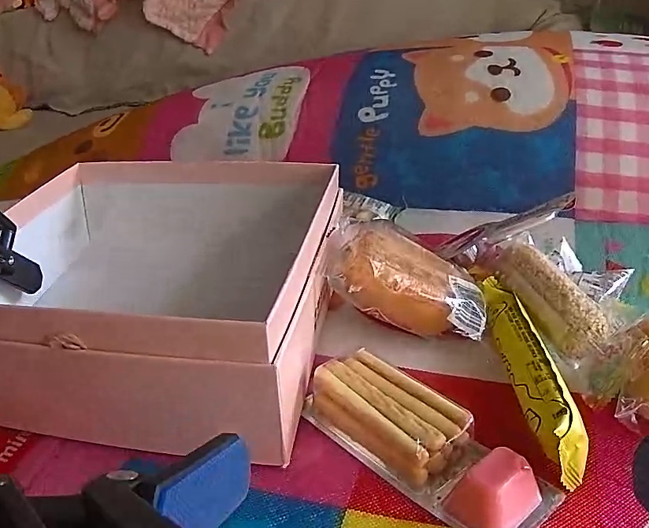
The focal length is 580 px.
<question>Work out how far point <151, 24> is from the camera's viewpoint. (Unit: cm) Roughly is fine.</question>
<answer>Point <151, 24> sits about 123 cm away.</answer>
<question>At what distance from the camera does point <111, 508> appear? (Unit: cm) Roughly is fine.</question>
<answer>The camera is 8 cm from point <111, 508>.</answer>
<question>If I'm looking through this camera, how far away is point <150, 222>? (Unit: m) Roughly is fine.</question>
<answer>Somewhere near 0.41 m.</answer>
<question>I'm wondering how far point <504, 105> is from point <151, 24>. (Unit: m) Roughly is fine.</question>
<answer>Just about 1.03 m.</answer>
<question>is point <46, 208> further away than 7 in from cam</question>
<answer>yes</answer>
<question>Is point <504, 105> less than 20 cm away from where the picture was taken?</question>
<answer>no</answer>
